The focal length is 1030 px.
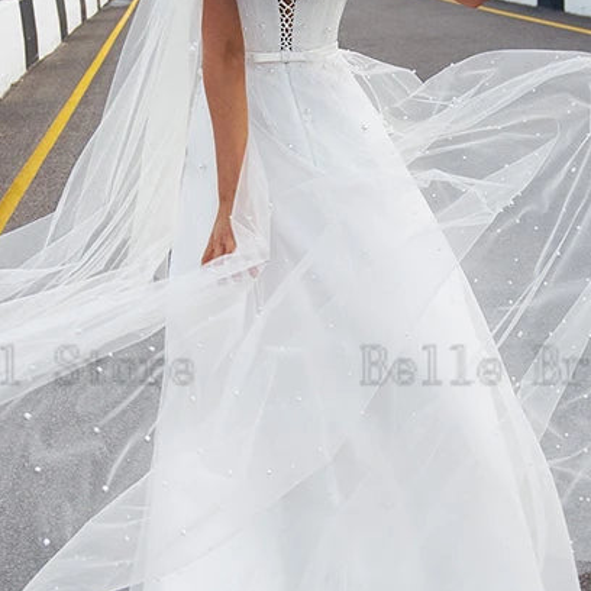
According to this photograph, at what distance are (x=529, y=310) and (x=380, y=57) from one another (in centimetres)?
1005

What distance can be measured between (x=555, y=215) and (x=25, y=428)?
5.09ft

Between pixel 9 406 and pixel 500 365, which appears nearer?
pixel 500 365

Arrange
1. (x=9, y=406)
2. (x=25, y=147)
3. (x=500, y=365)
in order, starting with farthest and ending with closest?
1. (x=25, y=147)
2. (x=9, y=406)
3. (x=500, y=365)

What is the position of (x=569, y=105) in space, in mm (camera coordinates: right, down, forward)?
(802, -562, 3035)

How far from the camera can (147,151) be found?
8.76 feet

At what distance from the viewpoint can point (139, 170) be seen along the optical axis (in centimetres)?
278

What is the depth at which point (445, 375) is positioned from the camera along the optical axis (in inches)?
78.9

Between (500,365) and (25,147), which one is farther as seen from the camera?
(25,147)

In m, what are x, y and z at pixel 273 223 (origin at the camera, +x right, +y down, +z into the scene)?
(-0.05, -0.15, 2.19)

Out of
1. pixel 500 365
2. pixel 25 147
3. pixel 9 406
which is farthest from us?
pixel 25 147

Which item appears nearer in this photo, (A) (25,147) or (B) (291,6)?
(B) (291,6)

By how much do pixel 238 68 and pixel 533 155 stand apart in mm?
1132

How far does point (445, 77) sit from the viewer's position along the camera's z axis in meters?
3.23

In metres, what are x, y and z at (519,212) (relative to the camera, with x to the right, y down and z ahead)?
(0.62, -0.24, 2.90)

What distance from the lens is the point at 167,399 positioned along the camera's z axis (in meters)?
2.11

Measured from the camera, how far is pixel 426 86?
124 inches

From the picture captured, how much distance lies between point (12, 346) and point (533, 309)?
1.40m

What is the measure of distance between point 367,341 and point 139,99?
100cm

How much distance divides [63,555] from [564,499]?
123 centimetres

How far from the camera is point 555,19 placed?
54.4ft

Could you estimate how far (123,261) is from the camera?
2.98 metres

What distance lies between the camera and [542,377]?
2.71 meters
